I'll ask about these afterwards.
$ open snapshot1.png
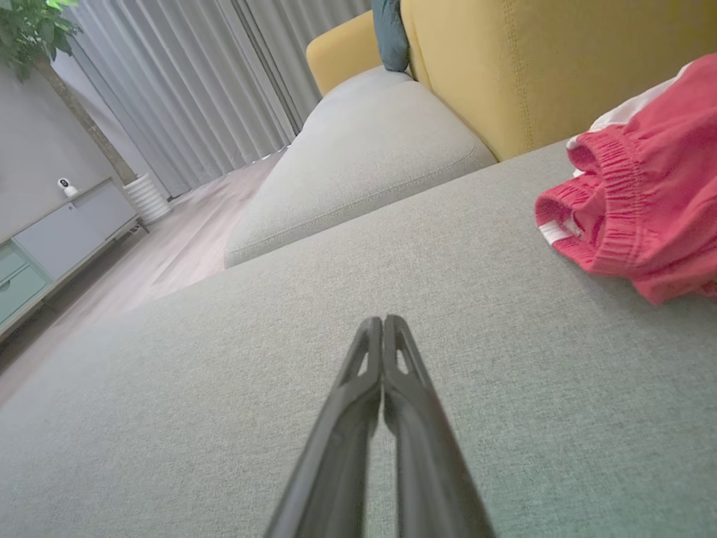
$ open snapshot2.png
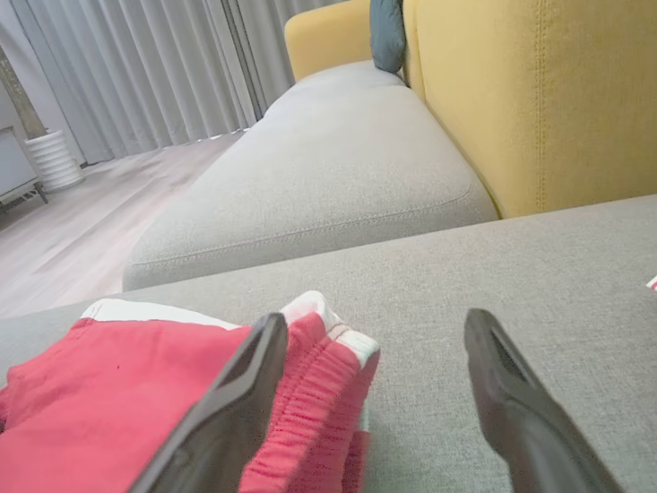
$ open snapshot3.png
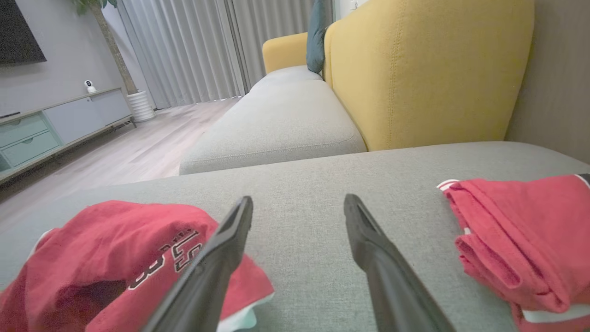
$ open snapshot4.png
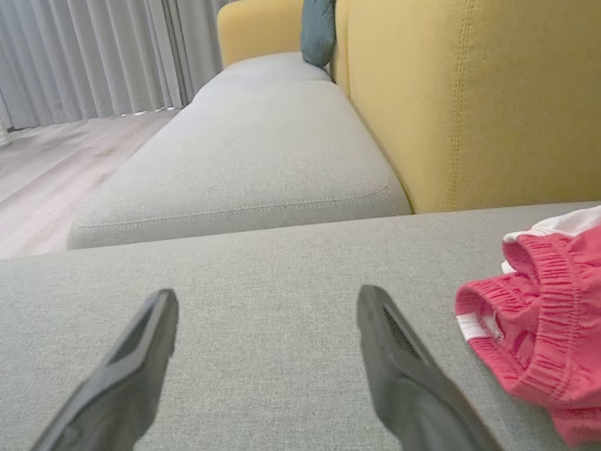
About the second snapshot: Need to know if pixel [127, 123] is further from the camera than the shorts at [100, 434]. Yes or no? Yes.
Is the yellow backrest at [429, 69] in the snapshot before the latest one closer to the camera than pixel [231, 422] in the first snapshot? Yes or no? No.
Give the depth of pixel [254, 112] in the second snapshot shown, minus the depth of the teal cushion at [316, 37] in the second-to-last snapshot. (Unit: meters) 2.149m.
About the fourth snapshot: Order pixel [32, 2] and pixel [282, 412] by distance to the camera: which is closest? Pixel [282, 412].
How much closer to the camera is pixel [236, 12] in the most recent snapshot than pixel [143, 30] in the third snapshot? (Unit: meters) 0.447m.
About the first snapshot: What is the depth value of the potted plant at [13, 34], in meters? Approximately 2.665m.
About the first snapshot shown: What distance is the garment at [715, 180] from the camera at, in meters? Approximately 0.158m.
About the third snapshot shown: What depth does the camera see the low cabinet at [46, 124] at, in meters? Approximately 1.792m.
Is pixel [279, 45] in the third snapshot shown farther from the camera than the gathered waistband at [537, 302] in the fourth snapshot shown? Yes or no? Yes.
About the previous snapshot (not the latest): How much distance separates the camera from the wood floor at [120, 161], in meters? Approximately 1.809m.
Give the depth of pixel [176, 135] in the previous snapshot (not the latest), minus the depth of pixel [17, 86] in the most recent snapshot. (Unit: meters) -1.496m.
